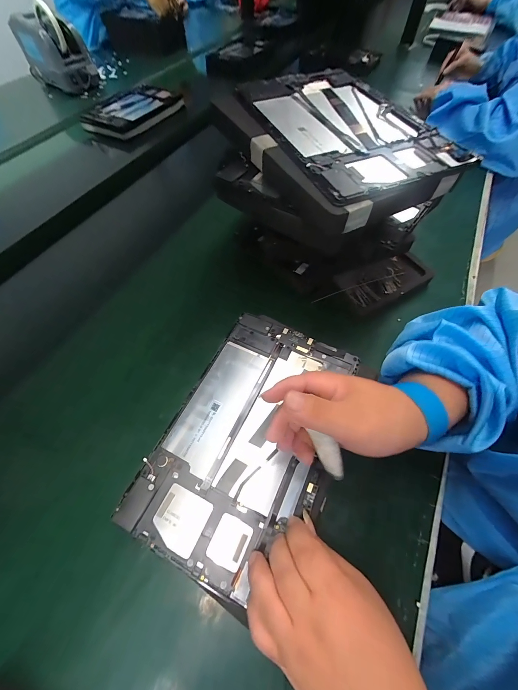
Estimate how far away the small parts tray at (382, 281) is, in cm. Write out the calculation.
Edge pixels: (346, 304), (430, 270)
Physical size ≈ 13.5 cm
Size in pixels = √((430 − 346)² + (304 − 270)²) = 91 px
Focal length ≈ 270 px
Distance = focal length × physical size / size in pixels = 270 × 13.5 / 91 = 40.1 cm
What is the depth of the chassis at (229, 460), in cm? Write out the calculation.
Edge pixels: (328, 345), (178, 567)
Physical size ≈ 26.3 cm
Size in pixels = √((328 − 178)² + (567 − 345)²) = 268 px
Distance = focal length × physical size / size in pixels = 270 × 26.3 / 268 = 26.5 cm
